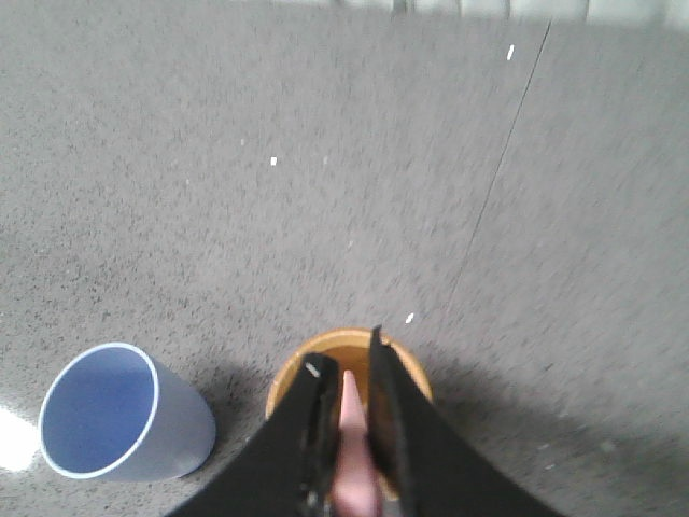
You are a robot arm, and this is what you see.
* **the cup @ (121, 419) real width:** 10.7 cm
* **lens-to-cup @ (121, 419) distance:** 37.0 cm
